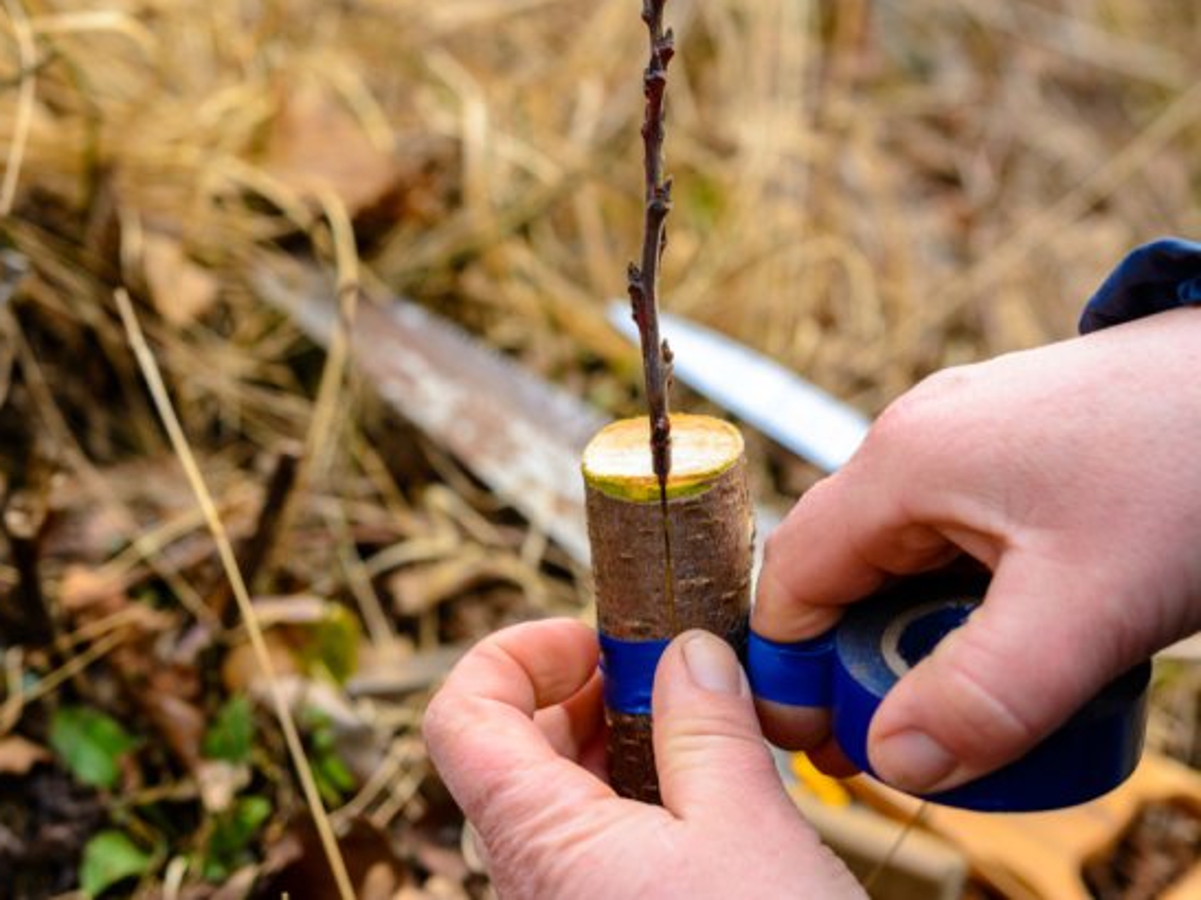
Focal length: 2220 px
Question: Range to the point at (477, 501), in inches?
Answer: 29.9 inches.

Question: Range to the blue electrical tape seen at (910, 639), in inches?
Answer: 17.0 inches.

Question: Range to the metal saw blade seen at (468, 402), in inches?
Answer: 30.2 inches.

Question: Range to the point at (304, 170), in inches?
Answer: 33.3 inches.

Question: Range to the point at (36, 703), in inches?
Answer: 24.6 inches.

